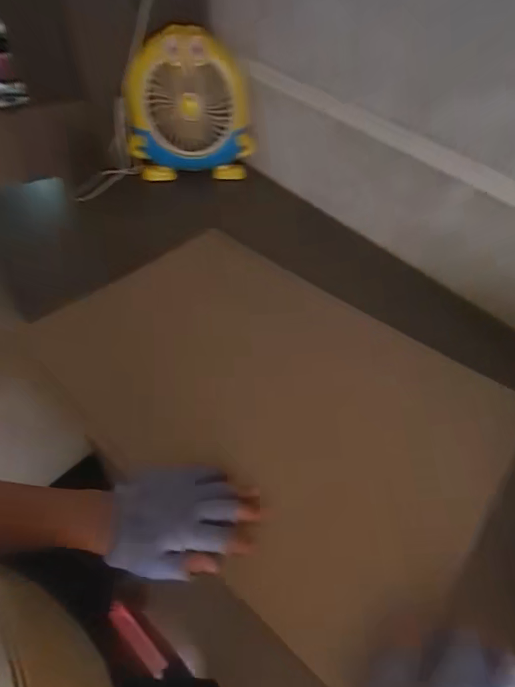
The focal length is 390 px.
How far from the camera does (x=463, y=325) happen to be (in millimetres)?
672

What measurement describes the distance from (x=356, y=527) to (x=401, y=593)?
10.3 cm

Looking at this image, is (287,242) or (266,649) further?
(287,242)

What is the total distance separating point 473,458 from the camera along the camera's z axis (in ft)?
1.805

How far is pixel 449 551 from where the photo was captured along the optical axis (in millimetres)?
555

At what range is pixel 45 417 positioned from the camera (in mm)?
1443

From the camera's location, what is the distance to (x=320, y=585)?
0.590 meters

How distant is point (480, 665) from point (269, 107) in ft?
2.941

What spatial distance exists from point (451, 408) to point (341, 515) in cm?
23.2

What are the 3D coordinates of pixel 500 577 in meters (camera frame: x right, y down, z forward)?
(0.329, 0.316, 0.527)

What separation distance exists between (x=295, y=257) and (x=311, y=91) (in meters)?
0.375

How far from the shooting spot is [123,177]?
917mm

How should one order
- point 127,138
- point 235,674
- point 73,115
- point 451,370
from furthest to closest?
point 73,115, point 127,138, point 451,370, point 235,674

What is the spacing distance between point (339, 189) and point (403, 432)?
53.1 centimetres

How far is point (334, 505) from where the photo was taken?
23.88 inches

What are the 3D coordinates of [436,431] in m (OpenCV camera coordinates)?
(0.257, 0.127, 0.559)

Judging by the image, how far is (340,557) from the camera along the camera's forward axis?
1.955 feet

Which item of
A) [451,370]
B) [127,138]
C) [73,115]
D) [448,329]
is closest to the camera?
[451,370]

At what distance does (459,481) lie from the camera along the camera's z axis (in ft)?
1.832

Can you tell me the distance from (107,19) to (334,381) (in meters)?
0.819

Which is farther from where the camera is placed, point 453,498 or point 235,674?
point 453,498

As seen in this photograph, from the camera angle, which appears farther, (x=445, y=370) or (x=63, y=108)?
(x=63, y=108)

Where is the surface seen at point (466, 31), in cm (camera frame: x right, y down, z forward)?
(24.1, -36.0, 45.0)
